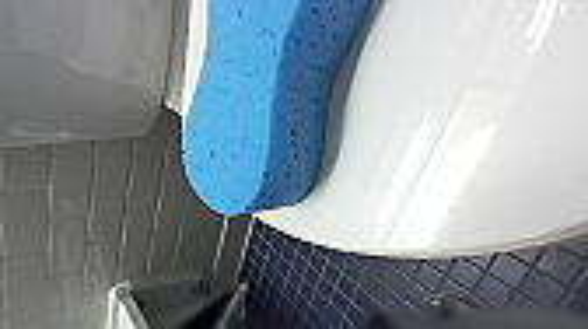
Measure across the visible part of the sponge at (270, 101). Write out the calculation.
Real size ≈ 10.2 cm
Edge pixels: (200, 87), (324, 113)
Size in pixels = √((324 − 200)² + (113 − 87)²) = 127 px
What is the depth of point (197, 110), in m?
0.259
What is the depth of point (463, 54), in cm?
16.4
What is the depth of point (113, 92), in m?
0.429
